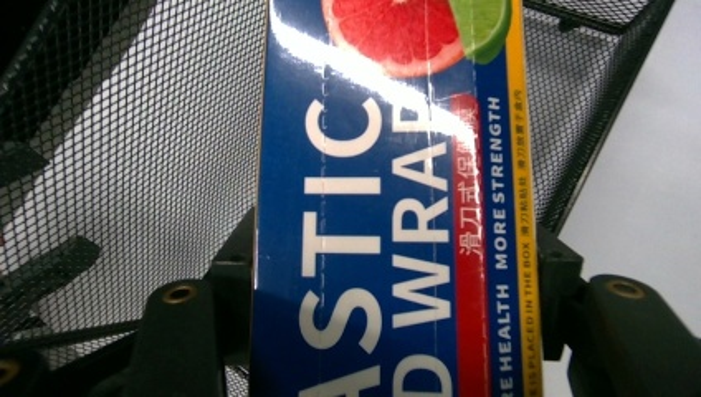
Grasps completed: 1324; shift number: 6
- What is the depth value of the box at (389, 205)? A rough figure will do.
- 2 in
- I'm checking: the spot at (562, 288) further than 2 in from the camera? Yes or no?
- yes
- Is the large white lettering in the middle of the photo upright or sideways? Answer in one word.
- Sideways
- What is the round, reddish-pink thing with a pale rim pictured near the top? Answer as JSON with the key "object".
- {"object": "cut citrus fruit"}
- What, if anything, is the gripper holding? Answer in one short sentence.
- The gripper is holding a blue box of plastic wrap.
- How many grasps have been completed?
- 1324 grasps
